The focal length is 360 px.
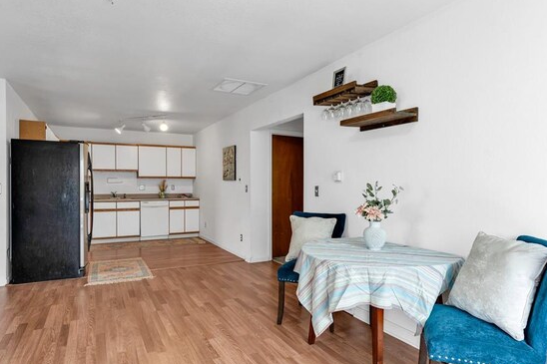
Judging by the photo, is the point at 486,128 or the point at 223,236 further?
the point at 223,236

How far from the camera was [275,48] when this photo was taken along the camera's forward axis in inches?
125

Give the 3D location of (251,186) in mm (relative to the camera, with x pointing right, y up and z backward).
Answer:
(-336, -78, -5332)

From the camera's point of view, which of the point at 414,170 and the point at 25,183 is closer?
the point at 414,170

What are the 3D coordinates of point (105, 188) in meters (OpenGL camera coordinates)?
(-3.55, -0.15, -7.50)

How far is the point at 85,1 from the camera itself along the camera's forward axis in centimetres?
234

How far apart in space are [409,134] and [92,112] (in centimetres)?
503

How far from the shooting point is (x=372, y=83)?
298 centimetres

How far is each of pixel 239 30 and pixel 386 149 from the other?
1.50 m

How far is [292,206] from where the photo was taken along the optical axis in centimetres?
574

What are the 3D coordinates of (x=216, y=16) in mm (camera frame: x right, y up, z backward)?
(-407, 1173, -2556)

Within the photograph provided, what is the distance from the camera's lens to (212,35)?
2.88 meters

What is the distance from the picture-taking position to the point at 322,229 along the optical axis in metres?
3.25

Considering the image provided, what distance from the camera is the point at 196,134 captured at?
316 inches

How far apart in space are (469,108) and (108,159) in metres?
6.67

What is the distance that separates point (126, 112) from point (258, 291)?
12.1ft

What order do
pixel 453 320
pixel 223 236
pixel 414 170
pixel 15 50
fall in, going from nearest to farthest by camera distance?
pixel 453 320, pixel 414 170, pixel 15 50, pixel 223 236

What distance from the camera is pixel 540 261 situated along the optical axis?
5.29ft

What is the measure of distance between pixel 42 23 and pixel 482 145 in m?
3.18

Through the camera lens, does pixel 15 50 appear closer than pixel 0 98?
Yes

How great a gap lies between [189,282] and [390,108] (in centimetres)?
300

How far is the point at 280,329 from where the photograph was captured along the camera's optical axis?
288 centimetres

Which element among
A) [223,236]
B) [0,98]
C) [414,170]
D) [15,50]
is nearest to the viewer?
[414,170]
